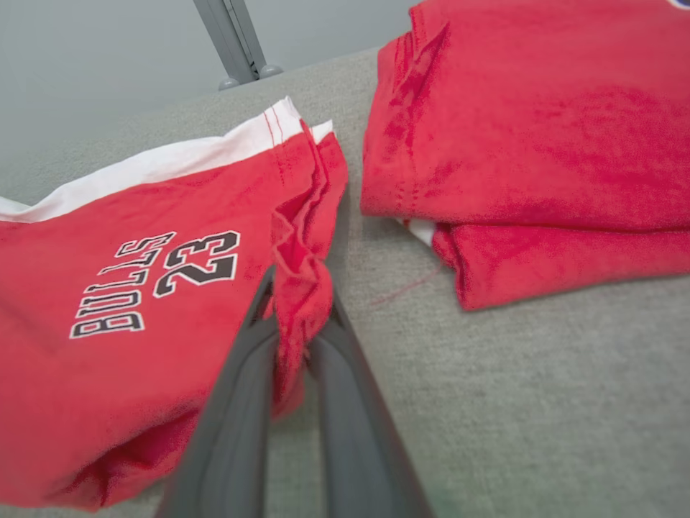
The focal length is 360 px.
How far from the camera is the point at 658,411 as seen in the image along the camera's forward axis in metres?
0.100

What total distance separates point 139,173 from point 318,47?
0.434 meters

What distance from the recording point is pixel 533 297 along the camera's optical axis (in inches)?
4.78

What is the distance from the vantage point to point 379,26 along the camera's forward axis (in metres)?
0.500

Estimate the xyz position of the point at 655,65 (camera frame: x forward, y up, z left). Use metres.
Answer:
(0.140, 0.073, -0.116)

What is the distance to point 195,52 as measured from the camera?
0.492 m

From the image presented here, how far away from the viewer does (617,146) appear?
0.411 ft

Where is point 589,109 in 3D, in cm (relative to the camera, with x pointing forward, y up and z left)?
(13.3, 5.3, -8.6)

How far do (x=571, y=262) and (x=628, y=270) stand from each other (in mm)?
17

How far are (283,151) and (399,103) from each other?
0.183ft

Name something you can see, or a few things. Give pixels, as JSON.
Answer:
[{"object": "bunched red cloth", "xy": [21, 324]}]

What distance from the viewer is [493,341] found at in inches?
4.53

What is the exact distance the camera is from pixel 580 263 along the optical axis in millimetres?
117

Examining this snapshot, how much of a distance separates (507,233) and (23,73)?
0.721 m

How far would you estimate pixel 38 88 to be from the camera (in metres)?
0.500

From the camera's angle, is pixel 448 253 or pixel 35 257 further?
pixel 35 257

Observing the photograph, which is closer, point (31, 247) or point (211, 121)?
point (31, 247)
